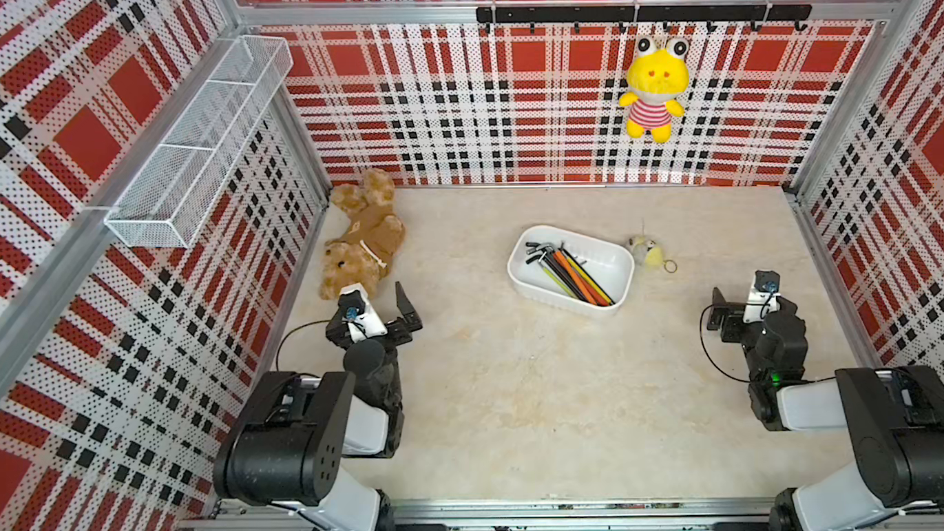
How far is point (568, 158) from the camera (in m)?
1.255
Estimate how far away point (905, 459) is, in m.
0.451
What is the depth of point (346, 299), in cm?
74.7
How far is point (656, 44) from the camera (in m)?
0.932
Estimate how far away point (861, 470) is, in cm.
49.7
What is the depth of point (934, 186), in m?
0.860
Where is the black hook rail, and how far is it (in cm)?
(621, 14), 90.5 cm
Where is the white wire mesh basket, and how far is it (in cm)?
(164, 206), 69.5 cm
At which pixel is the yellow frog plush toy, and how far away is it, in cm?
(657, 74), 93.0 cm
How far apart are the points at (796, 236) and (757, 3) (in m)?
0.527
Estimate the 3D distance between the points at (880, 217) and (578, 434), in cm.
72.8
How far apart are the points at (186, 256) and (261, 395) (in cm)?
43.5
